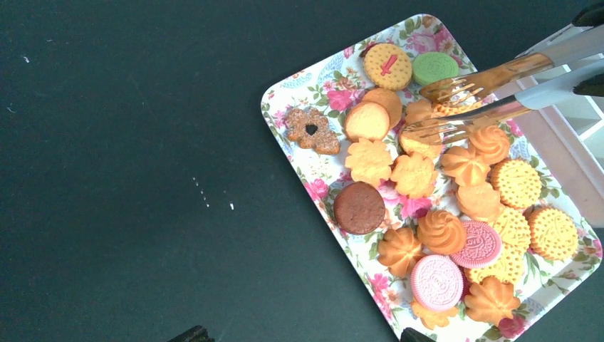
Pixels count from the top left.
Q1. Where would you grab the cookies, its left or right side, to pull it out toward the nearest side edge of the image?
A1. Right.

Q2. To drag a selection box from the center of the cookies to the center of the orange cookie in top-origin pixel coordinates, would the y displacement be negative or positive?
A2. Negative.

